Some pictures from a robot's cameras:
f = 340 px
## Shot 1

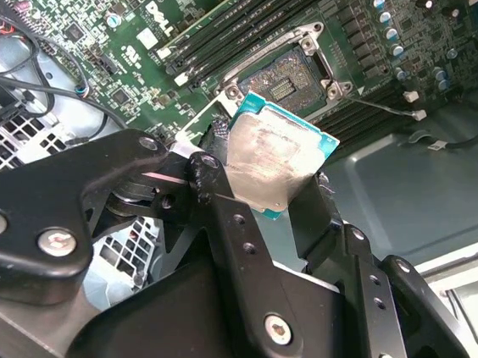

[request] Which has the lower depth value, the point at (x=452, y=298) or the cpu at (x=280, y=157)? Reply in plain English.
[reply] Looking at the point at (x=452, y=298) and the cpu at (x=280, y=157), the camera sits closer to the cpu at (x=280, y=157).
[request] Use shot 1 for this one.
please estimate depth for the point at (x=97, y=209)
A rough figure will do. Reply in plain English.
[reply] The depth of the point at (x=97, y=209) is 9 cm.
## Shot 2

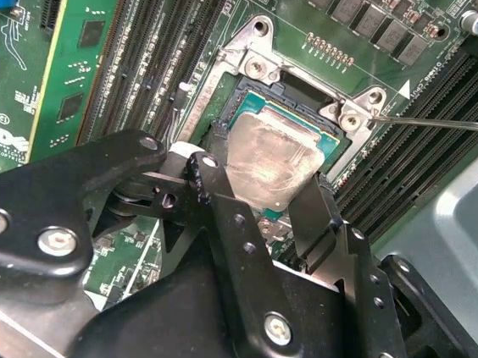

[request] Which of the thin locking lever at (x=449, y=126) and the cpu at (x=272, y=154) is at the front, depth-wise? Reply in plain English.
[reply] Between the thin locking lever at (x=449, y=126) and the cpu at (x=272, y=154), the one that comes first in depth is the thin locking lever.
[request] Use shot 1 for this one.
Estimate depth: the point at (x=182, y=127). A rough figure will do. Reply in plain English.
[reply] By my estimate, the point at (x=182, y=127) is 31 cm from the camera.
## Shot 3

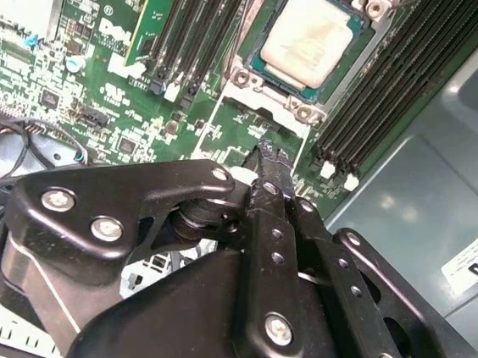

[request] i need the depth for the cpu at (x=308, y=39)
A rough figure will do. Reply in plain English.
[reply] The cpu at (x=308, y=39) is at a depth of 19 cm.
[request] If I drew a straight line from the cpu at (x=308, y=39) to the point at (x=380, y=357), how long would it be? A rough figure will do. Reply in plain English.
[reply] The vector from the cpu at (x=308, y=39) to the point at (x=380, y=357) has a length of 17 cm.
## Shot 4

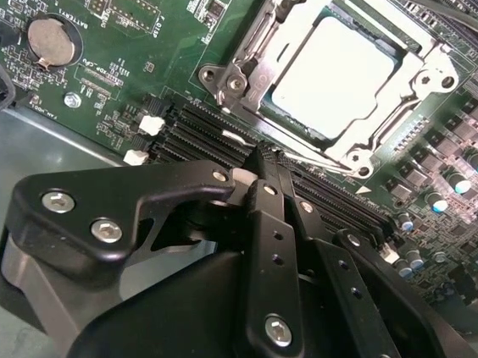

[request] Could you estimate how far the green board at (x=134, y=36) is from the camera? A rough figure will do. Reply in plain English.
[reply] The camera sees the green board at (x=134, y=36) at a depth of 15 cm.
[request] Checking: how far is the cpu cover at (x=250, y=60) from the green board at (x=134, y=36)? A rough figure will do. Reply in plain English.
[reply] The actual distance between the cpu cover at (x=250, y=60) and the green board at (x=134, y=36) is close to 5 cm.
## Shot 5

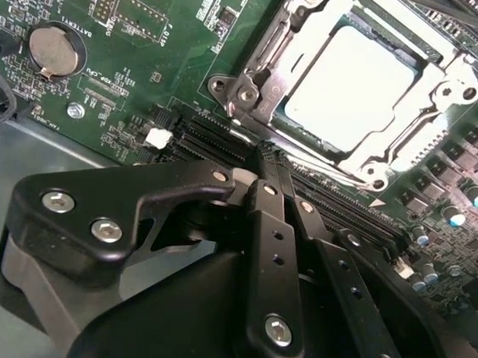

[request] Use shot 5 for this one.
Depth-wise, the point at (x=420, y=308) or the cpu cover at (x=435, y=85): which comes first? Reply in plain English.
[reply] For the point at (x=420, y=308) versus the cpu cover at (x=435, y=85), closer to the camera is the point at (x=420, y=308).
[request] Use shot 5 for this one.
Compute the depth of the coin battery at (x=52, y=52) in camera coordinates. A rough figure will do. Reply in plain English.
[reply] The distance between the lens and the coin battery at (x=52, y=52) is 14 cm.
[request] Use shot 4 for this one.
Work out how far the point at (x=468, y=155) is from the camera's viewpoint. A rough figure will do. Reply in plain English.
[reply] The camera's distance to the point at (x=468, y=155) comes out to 17 cm.
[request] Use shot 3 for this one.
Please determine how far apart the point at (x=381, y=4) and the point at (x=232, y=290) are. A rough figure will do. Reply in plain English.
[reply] The distance separating the point at (x=381, y=4) and the point at (x=232, y=290) is roughly 18 cm.
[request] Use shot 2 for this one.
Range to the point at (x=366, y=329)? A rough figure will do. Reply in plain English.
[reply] The point at (x=366, y=329) is at a depth of 7 cm.
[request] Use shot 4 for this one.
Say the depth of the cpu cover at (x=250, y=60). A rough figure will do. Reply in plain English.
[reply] The camera's distance to the cpu cover at (x=250, y=60) comes out to 15 cm.
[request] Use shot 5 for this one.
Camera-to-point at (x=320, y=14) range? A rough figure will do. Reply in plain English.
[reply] The range from the camera to the point at (x=320, y=14) is 13 cm.
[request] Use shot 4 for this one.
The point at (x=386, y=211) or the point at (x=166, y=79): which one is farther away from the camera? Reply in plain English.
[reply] Measured from the camera, the farther of the point at (x=386, y=211) and the point at (x=166, y=79) is the point at (x=386, y=211).
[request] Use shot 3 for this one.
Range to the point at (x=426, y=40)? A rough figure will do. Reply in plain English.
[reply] The point at (x=426, y=40) lies at roughly 20 cm from the camera.
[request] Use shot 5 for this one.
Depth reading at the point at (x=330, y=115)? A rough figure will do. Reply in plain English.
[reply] The depth of the point at (x=330, y=115) is 15 cm.
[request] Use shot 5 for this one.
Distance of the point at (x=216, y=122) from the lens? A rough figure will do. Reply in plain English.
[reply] The z-distance from the camera to the point at (x=216, y=122) is 16 cm.
